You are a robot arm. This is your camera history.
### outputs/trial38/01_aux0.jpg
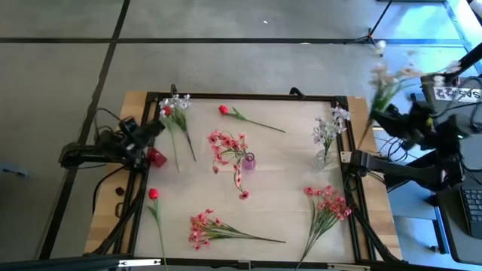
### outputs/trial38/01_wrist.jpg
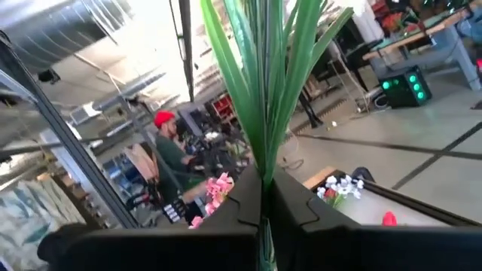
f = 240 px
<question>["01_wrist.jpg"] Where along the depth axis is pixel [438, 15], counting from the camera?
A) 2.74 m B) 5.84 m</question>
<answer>A</answer>
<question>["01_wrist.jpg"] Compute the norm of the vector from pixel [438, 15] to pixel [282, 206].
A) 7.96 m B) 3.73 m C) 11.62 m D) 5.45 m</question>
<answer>B</answer>
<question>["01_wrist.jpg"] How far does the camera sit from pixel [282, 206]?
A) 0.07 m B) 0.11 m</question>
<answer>A</answer>
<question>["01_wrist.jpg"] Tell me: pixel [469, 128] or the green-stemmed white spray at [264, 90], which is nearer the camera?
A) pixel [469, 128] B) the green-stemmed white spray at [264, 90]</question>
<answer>B</answer>
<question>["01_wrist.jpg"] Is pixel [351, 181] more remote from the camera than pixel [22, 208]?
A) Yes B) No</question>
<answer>B</answer>
